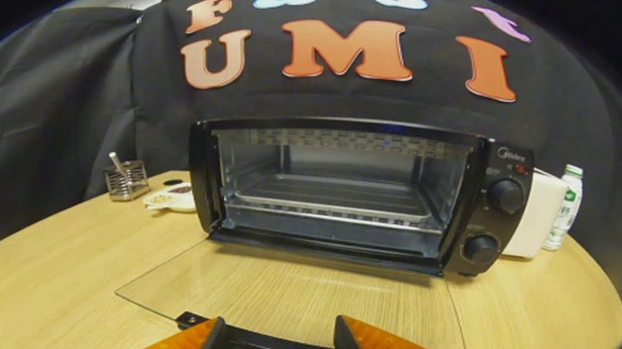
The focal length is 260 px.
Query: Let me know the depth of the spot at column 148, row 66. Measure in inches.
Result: Depth: 35.5 inches.
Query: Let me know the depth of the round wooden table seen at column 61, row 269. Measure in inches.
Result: Depth: 9.5 inches.
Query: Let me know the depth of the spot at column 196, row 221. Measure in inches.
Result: Depth: 17.7 inches.
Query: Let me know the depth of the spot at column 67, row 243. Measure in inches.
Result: Depth: 12.8 inches.
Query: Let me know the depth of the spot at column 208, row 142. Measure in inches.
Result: Depth: 12.0 inches.
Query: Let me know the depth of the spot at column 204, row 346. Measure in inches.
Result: Depth: 3.5 inches.
